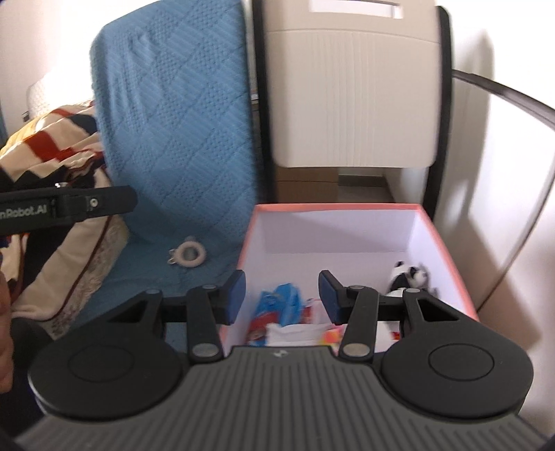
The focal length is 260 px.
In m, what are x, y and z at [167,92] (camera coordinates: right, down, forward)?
(-0.205, -0.214, 0.388)

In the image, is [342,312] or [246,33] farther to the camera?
[246,33]

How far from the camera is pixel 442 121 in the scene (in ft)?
1.206

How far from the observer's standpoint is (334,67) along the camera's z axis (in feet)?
1.146

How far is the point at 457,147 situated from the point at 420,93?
0.284 metres

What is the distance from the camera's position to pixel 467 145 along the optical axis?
484 millimetres

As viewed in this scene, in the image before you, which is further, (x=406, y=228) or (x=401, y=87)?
(x=406, y=228)

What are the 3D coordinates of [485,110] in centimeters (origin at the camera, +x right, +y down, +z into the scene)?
(42.5, -21.6, 38.6)

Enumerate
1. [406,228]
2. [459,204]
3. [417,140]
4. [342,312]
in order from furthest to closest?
[459,204] > [406,228] > [417,140] > [342,312]

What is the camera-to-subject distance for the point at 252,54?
1.161 feet

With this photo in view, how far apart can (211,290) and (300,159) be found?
364 millimetres

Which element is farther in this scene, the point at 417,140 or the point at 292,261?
the point at 292,261

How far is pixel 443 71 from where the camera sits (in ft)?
1.062

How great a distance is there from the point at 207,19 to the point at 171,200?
0.359 metres

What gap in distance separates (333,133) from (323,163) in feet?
0.181

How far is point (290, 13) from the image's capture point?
0.309m

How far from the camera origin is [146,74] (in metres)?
0.371

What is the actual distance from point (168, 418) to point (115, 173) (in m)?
0.583

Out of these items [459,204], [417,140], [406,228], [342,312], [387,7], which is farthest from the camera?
[459,204]

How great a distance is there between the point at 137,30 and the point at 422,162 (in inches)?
22.73

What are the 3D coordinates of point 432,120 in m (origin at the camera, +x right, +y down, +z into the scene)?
(0.257, -0.160, 0.372)

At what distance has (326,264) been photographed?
482 millimetres

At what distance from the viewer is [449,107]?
352 mm
